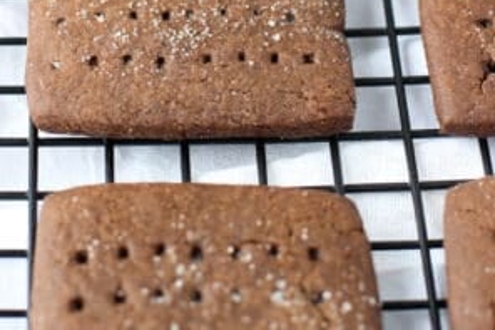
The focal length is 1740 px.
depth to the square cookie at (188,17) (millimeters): 349
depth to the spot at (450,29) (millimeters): 349
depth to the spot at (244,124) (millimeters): 340
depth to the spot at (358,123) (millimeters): 350
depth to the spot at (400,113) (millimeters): 349
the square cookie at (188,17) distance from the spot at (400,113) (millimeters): 47
